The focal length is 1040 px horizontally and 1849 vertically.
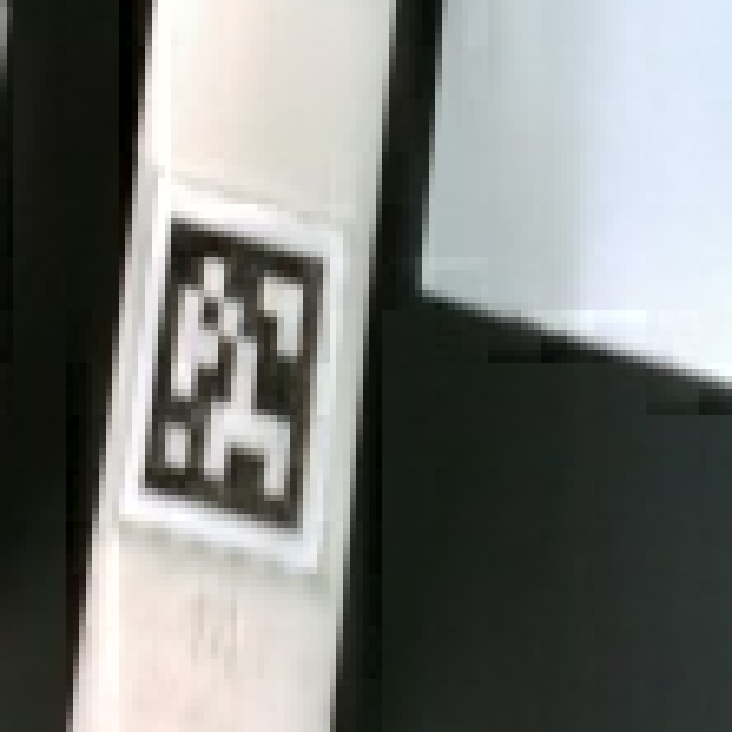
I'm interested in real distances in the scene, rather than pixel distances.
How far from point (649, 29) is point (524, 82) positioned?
2.1cm

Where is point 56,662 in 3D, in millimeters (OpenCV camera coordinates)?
(-46, 25, 152)

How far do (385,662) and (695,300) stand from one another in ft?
0.192

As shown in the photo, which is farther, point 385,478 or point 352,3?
point 385,478

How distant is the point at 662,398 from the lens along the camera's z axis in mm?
163

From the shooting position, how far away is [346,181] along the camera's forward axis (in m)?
0.132

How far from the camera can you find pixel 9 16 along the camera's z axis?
0.166 m

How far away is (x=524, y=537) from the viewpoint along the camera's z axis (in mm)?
158

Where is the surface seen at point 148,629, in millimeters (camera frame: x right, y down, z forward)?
(-26, 18, 123)

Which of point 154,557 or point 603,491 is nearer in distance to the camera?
point 154,557

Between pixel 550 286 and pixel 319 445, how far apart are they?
52mm

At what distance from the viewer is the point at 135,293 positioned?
12.8cm

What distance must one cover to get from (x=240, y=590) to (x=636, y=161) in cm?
8.0

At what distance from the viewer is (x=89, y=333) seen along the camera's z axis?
15.9cm

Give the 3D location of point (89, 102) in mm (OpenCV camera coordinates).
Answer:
(-44, -23, 164)

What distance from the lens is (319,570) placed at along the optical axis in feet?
0.411

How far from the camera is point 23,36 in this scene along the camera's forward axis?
165 mm

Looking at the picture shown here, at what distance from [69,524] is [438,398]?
0.187ft

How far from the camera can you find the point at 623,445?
0.530 feet

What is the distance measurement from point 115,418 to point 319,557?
2.7 centimetres
